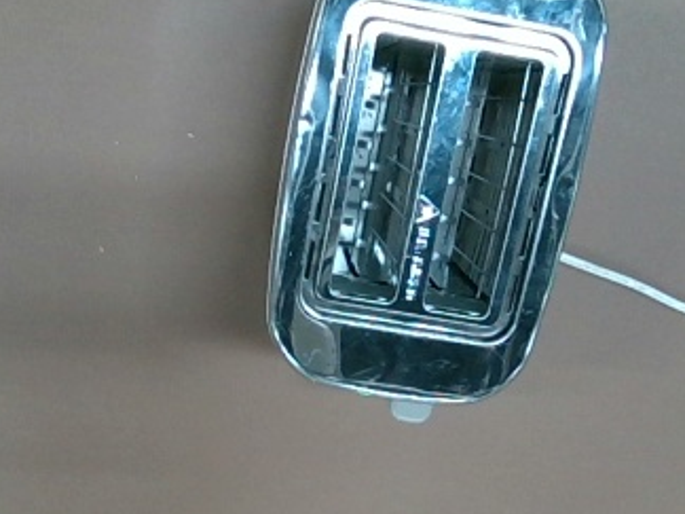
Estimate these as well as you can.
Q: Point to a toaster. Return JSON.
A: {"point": [442, 216]}
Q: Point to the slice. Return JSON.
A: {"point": null}
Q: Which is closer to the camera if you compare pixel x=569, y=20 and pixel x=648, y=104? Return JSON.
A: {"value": "pixel x=569, y=20"}
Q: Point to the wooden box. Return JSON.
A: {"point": null}
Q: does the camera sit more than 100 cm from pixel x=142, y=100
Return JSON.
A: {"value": false}
